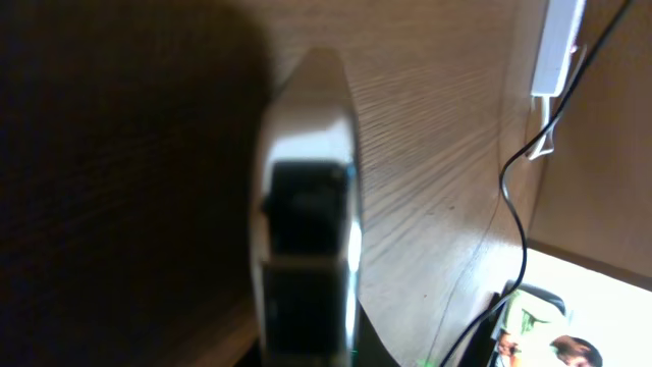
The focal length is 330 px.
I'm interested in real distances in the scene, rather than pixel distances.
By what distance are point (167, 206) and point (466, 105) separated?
0.242 metres

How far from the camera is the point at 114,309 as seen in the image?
74mm

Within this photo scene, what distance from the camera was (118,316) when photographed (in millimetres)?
75

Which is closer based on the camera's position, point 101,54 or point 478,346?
point 101,54

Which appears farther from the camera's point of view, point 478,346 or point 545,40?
point 478,346

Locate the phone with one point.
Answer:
[307,205]

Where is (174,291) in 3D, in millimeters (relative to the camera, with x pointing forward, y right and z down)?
(84, -39, 27)

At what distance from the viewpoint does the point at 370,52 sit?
5.76 inches

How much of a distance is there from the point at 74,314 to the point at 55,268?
0.011m

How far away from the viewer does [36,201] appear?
0.060 meters

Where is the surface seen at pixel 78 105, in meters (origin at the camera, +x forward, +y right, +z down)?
(0.061, -0.046, -0.015)

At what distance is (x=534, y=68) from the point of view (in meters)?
0.359

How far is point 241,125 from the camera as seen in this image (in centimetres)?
8.9

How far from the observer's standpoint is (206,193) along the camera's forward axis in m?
0.085

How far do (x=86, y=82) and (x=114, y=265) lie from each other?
0.127ft

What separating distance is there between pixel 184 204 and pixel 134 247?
0.014m

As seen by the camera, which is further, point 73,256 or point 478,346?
point 478,346

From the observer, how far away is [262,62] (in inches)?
3.52
